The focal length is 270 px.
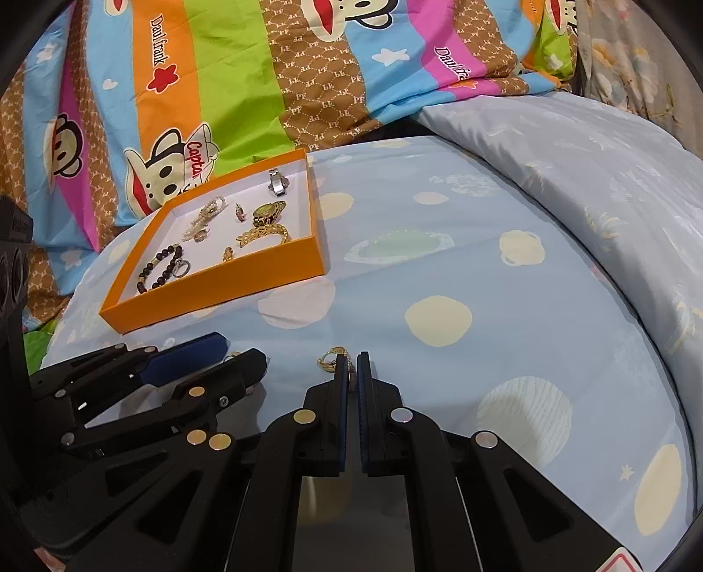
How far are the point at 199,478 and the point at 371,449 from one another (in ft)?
0.161

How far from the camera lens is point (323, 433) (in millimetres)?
74

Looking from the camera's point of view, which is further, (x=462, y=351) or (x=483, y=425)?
(x=462, y=351)

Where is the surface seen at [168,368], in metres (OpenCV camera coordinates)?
(-0.098, 0.039, 0.117)

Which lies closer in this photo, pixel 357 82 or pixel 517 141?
pixel 517 141

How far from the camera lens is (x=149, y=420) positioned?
0.064 m

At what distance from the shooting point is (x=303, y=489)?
0.094 metres

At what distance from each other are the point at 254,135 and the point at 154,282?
0.292m

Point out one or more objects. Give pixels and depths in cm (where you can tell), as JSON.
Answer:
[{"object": "gold hoop earring", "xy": [331, 357]}, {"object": "blue spotted bedsheet", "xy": [440, 247], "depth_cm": 17.5}]

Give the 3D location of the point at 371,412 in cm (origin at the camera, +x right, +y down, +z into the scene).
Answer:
(0.6, 3.8, 8.2)

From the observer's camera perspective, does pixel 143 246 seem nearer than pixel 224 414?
No

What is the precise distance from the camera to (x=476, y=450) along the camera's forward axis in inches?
2.37

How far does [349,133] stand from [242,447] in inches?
16.43

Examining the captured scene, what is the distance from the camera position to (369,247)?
18.8 centimetres

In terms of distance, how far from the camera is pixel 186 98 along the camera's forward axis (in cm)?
32.2

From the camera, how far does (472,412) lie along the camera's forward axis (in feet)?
0.339

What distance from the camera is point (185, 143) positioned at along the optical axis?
0.357 m

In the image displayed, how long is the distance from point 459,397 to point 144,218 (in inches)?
20.35
